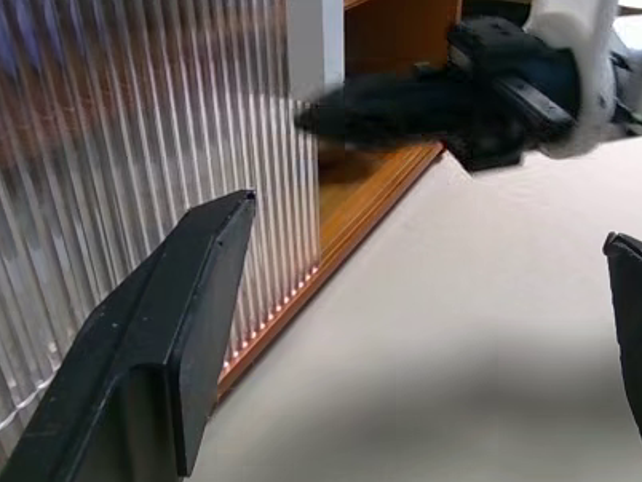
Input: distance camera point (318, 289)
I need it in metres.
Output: Maybe 0.388m.
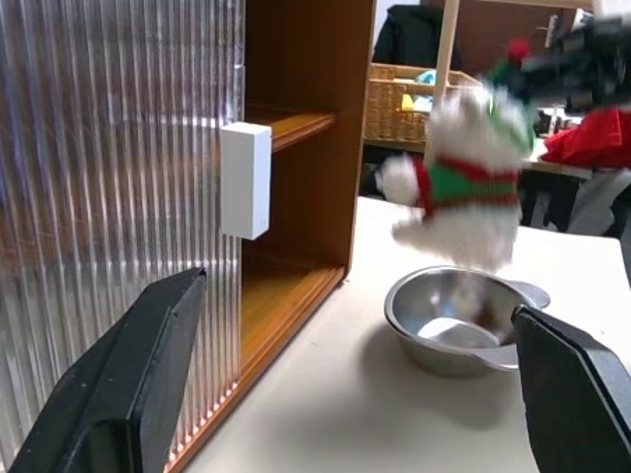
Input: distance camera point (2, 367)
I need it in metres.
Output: Maybe 0.181m.
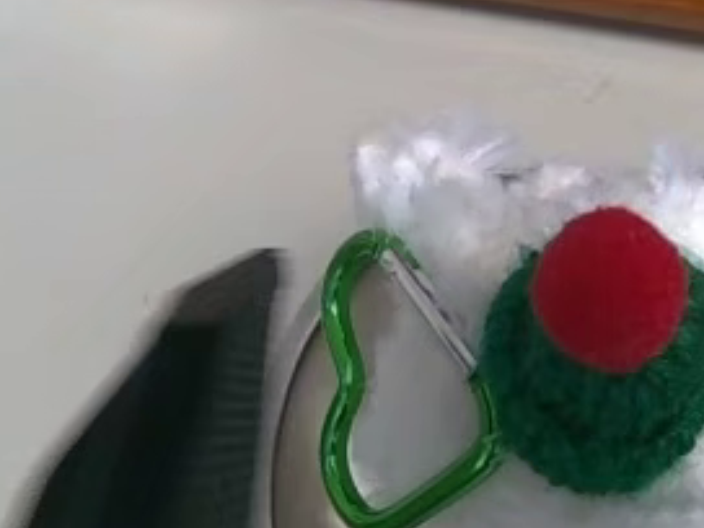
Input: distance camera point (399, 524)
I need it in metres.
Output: Maybe 0.151m.
